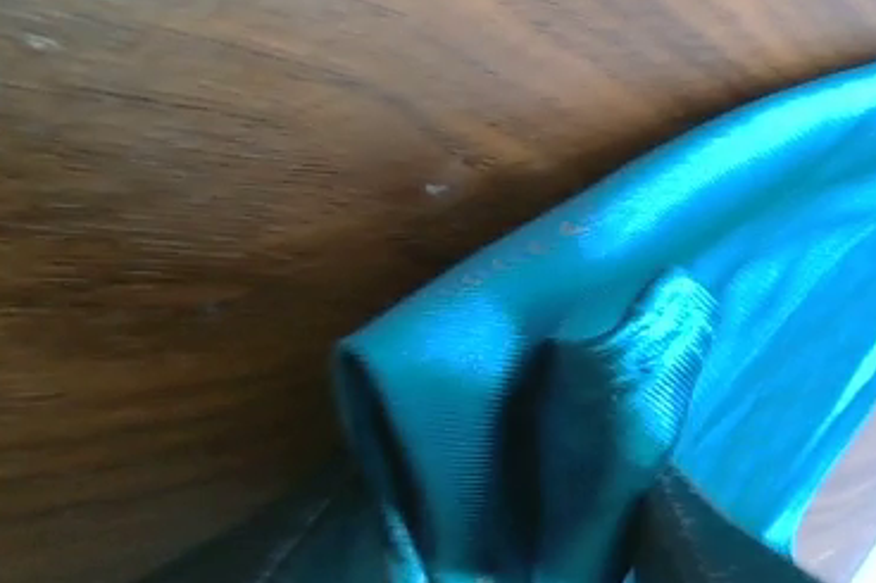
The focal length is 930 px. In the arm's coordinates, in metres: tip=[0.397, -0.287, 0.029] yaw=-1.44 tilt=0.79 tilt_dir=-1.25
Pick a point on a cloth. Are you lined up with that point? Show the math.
Cloth: pixel (565, 391)
Going straight down, the gripper lands at: (435, 401)
Offset right in the image ≈ 0.003 m
Offset up in the image ≈ 0.020 m
Image right, in the arm's axes = (cos(yaw), sin(yaw)) = (cos(-1.44), sin(-1.44)) = (0.130, -0.991)
Image up, in the arm's axes = (-sin(yaw), cos(yaw)) = (0.991, 0.130)
Move = offset right × image right + offset up × image up = 0.003 × (0.130, -0.991) + 0.020 × (0.991, 0.130) = (0.020, 0.000) m
Goal = tip + move = (0.397, -0.287) + (0.020, 0.000) = (0.417, -0.287) m
Length of the move = √(0.020² + 0.000²) = 0.02000 m
Lined up (within 0.02 m)? 0.02000 ≥ 0.02, so no
